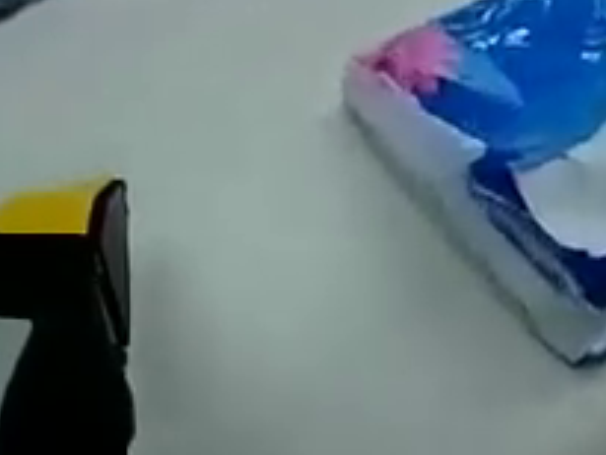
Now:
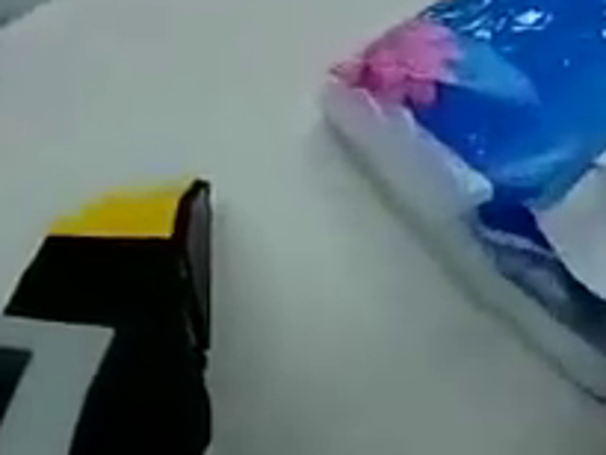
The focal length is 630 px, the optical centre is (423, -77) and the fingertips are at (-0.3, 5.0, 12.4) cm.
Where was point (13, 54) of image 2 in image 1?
[66, 19]
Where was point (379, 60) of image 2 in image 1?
[395, 54]
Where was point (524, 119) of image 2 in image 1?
[507, 114]
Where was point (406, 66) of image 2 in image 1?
[416, 62]
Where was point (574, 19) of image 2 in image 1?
[557, 40]
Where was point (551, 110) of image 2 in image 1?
[530, 109]
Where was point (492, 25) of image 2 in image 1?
[488, 38]
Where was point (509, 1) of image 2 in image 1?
[504, 21]
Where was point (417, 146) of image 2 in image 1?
[422, 127]
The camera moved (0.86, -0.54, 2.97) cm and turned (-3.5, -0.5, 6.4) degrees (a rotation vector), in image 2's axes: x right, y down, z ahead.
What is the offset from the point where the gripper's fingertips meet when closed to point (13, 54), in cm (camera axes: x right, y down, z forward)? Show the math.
In image 1: (66, 19)
Lens distortion: too large to triangulate
Estimated depth: about 14.8 cm
Right of the camera: about -11.6 cm
Down from the camera: about 3.7 cm
Offset = (right, down, depth) - fingertips = (-11.6, 3.7, 14.8) - (-0.3, 5.0, 12.4) = (-11.3, -1.3, 2.4) cm
Would closing now pinch that exact spot? no
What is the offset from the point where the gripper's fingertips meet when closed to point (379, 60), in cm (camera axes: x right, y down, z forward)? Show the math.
In image 1: (395, 54)
Lens distortion: small
Without the rotation = (395, 54) rotated by (3.5, 0.5, -6.4) degrees = (413, 16)
Parallax in y = 16 - 60 = -44 px
Pixels from centre = 16 - (-77) = 93 px
Depth = (focal length * move down - pixels from centre * move ahead) / parallax = (630 * (-0.54) - 93 * 2.97) / (-44) = (-340.2 - 276.21) / (-44) = -616.41 / (-44) = 14.0 cm
Right of the camera = (x - centre x) * depth / focal length = (379 - 423) * 14.0 / 630 = -1.0 cm
Down from the camera = (y - centre y) * depth / focal length = (60 - (-77)) * 14.0 / 630 = 3.0 cm
Offset = (right, down, depth) - fingertips = (-1.0, 3.0, 14.0) - (-0.3, 5.0, 12.4) = (-0.7, -2.0, 1.6) cm
Would closing now pinch that exact spot? no
